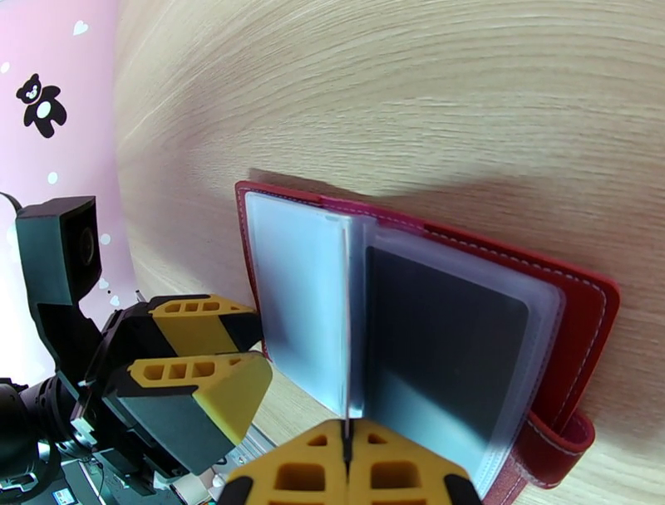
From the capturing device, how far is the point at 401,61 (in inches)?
3.47

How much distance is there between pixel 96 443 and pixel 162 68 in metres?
0.278

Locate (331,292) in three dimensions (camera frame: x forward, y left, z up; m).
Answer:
(0.127, 0.005, -0.011)

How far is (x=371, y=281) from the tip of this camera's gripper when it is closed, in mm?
48

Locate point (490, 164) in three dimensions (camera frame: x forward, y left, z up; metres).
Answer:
(0.080, -0.036, 0.024)

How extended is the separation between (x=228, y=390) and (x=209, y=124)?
14.6 centimetres

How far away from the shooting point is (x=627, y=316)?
0.203 ft

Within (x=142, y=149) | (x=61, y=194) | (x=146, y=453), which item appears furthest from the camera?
(x=61, y=194)

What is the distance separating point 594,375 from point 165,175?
31.6cm

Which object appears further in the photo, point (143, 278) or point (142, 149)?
point (143, 278)

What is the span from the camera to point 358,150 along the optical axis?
0.361 ft

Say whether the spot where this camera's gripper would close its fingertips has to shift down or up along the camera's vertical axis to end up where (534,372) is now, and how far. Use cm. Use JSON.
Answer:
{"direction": "up", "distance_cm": 2.1}

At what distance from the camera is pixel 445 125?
0.086 metres

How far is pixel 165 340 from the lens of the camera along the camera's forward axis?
17.3 cm

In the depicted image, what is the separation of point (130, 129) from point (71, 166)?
0.277 m

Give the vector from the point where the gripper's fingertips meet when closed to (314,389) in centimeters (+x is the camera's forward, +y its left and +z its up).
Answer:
(7.0, 1.7, -1.3)

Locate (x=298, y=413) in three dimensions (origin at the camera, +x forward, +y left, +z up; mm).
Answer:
(199, 29, -93)

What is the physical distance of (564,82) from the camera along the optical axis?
5.9 cm

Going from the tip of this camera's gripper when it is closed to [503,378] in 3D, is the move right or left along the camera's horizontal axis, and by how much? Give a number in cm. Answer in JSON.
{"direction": "right", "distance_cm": 3.9}

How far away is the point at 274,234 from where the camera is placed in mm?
146

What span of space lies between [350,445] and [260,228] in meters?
0.105

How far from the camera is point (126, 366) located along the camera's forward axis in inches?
4.95

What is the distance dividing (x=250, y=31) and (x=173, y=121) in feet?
0.424

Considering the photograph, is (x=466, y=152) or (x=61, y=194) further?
(x=61, y=194)

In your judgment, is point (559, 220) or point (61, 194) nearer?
point (559, 220)

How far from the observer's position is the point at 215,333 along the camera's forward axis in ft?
0.586

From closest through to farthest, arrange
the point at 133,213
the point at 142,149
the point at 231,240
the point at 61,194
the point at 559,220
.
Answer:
the point at 559,220 → the point at 231,240 → the point at 142,149 → the point at 133,213 → the point at 61,194
